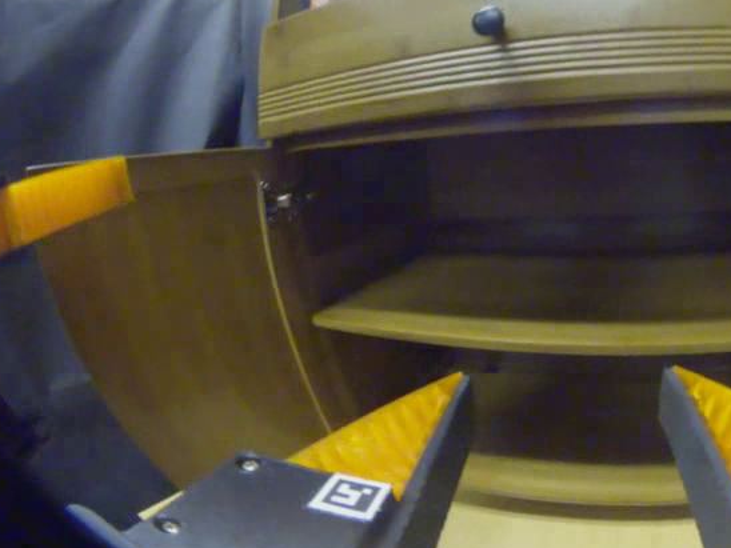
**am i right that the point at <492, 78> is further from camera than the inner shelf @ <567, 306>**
No

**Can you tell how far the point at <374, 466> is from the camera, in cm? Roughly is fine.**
10 cm

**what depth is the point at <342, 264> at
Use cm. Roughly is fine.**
53 cm

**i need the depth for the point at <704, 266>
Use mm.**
367 mm

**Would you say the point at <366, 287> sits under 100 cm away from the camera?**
Yes

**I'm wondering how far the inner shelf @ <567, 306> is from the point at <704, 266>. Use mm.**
184 mm

